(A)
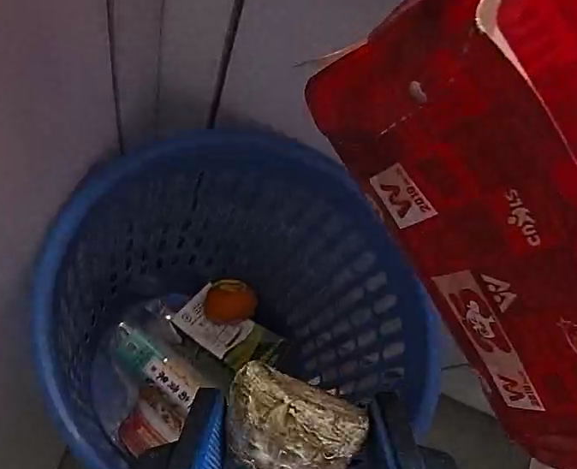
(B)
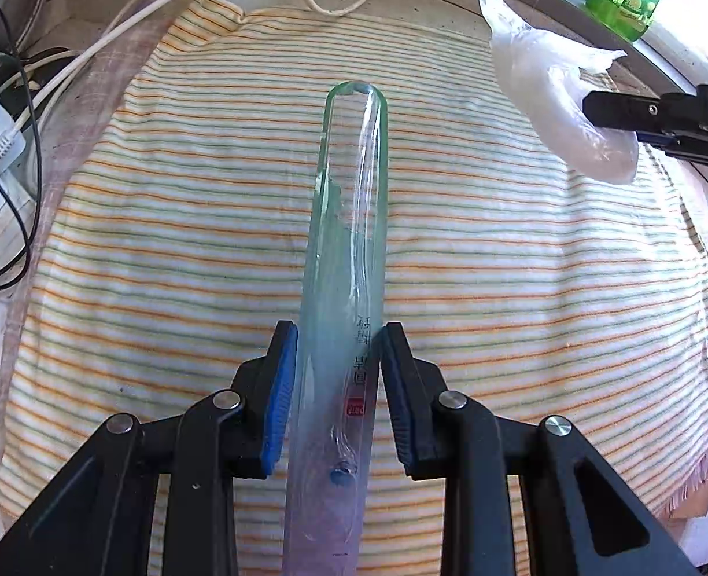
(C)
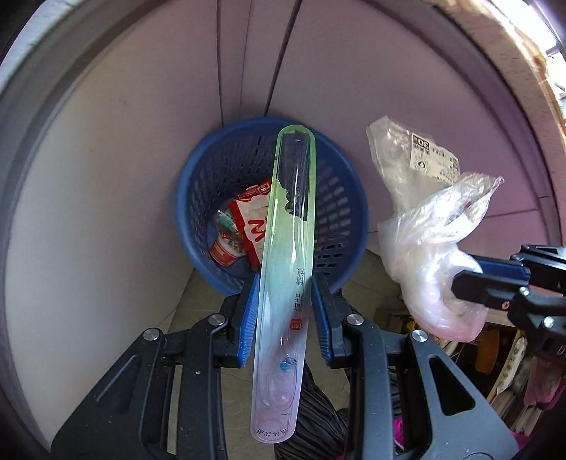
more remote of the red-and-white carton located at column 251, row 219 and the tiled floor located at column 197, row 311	The tiled floor
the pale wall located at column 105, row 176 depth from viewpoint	12 centimeters
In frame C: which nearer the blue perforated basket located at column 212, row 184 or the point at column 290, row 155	The point at column 290, row 155
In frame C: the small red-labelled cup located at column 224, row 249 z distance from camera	40 centimeters
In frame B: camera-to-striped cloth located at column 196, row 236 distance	18 centimeters
